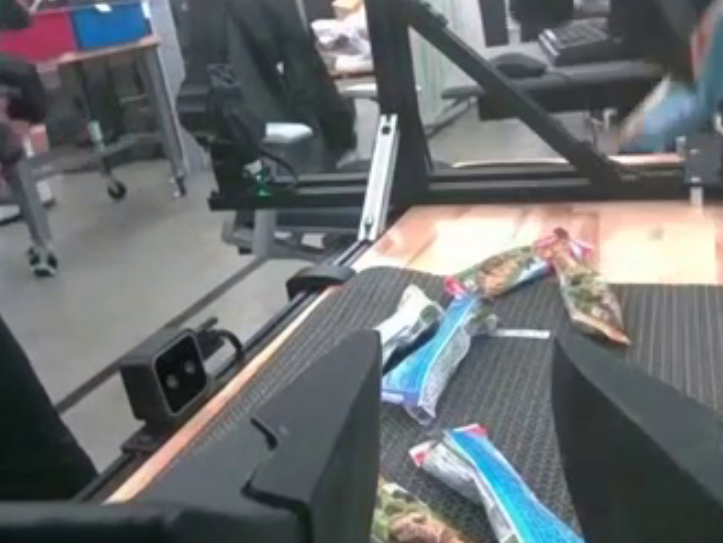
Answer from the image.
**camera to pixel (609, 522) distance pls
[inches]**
I'd say 3.3 inches.

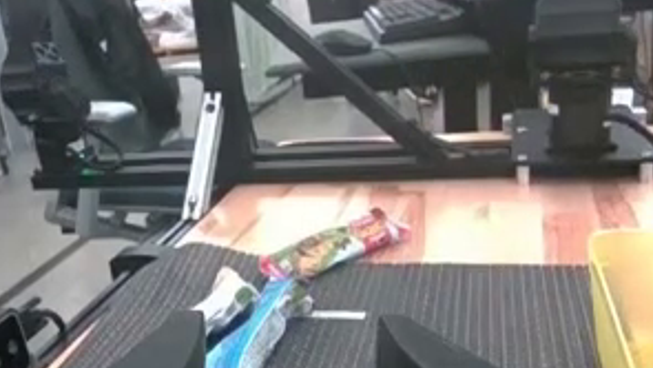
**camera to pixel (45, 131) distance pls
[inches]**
I'd say 33.9 inches.

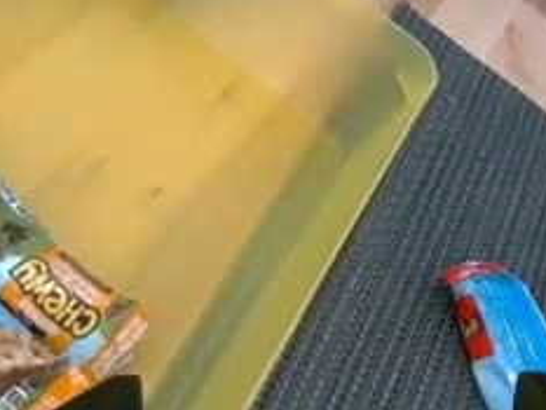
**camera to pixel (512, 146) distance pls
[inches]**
I'd say 18.2 inches.

